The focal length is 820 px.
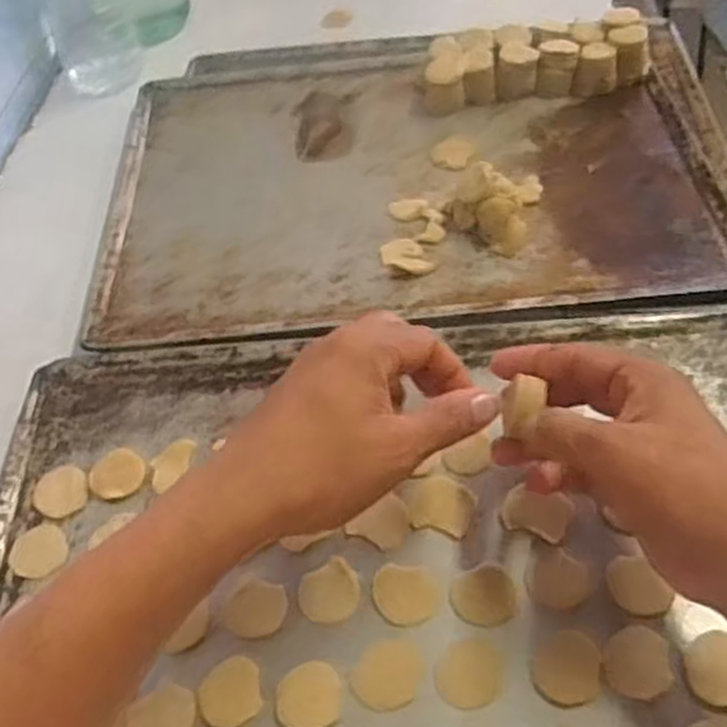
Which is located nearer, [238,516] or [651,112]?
[238,516]

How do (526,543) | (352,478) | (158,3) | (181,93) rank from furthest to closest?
(158,3) → (181,93) → (526,543) → (352,478)

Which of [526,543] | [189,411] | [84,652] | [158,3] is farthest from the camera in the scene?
[158,3]

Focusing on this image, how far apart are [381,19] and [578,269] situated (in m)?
0.453

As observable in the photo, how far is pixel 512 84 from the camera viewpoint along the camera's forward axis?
699mm

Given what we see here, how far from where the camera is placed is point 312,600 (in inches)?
16.86

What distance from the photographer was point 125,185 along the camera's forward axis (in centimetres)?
66.2

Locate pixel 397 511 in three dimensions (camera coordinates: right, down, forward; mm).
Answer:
(19, 80, 451)

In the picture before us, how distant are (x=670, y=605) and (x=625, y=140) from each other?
0.391 metres

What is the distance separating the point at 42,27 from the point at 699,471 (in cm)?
77.4

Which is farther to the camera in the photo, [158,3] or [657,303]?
[158,3]

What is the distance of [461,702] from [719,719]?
11.5 cm

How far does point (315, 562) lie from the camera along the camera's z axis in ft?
1.445

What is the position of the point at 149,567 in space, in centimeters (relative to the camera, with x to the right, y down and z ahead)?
(-8.2, 7.8, 31.6)

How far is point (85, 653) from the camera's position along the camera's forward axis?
0.307m

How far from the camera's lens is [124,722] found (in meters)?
0.394

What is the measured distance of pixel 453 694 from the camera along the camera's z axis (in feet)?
1.290

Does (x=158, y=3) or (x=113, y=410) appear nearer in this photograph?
(x=113, y=410)

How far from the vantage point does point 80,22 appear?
87.6cm

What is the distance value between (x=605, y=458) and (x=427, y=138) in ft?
1.343

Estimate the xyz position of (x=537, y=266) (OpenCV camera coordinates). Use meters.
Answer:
(0.120, -0.067, 0.562)

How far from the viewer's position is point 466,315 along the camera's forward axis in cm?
53.1

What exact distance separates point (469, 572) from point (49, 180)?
1.693ft
